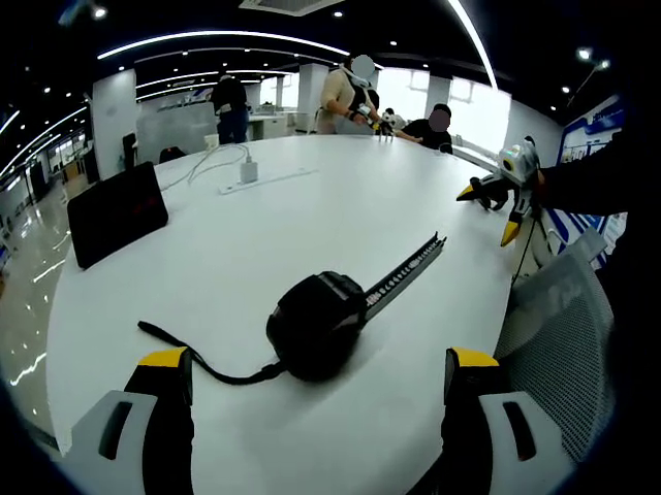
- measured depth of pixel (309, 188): 20.7 in
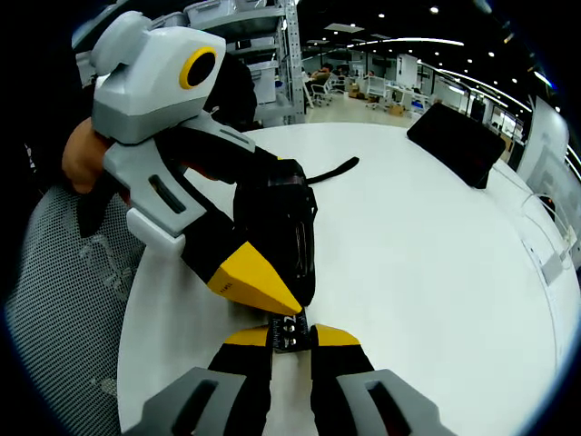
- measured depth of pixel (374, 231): 7.0 in
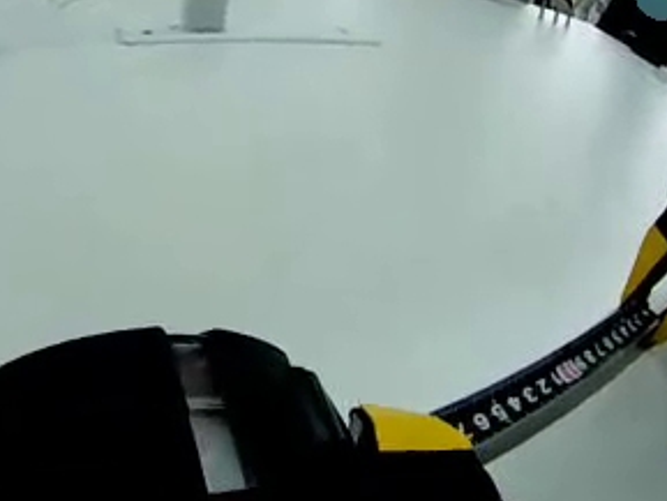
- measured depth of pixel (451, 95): 18.3 in
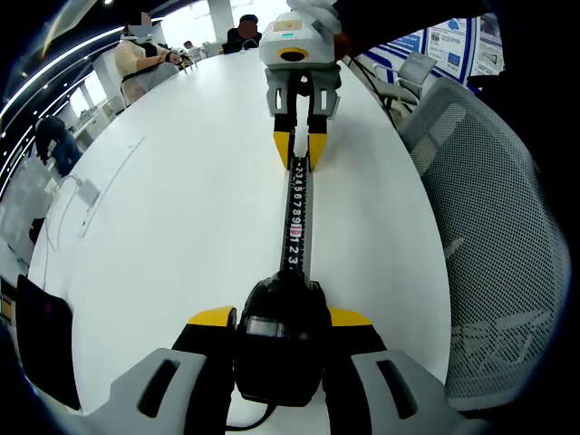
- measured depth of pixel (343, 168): 9.5 in
